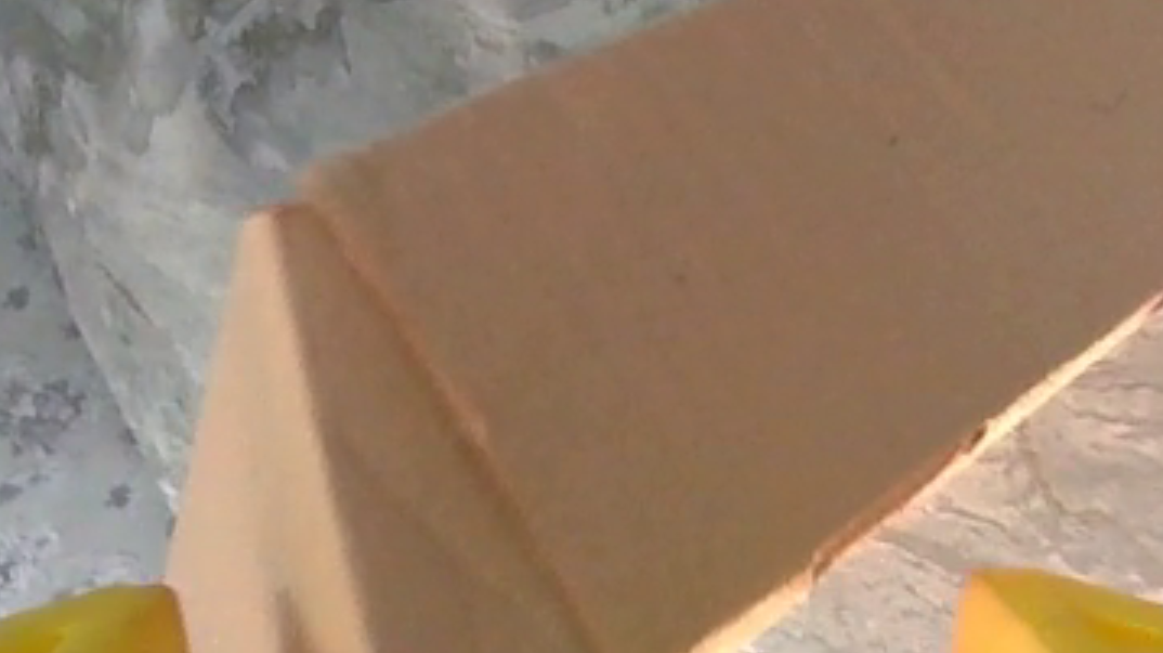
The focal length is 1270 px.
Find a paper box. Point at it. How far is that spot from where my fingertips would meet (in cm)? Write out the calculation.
Where the fingertips would meet: pixel (574, 641), depth ≈ 9.3 cm
Paper box: pixel (589, 355), depth ≈ 8.9 cm
Forward = object depth - fingertip depth = 8.9 - 9.3 = -0.4 cm
Right of the fingertips ≈ 0.1 cm
Down from the fingertips ≈ -2.2 cm
Total distance = √(forward² + right² + down²) = √((-0.4)² + 0.1² + (-2.2)²) = 2.2 cm
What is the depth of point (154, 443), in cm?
59.7
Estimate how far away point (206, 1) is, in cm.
34.5
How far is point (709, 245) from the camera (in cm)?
9.6
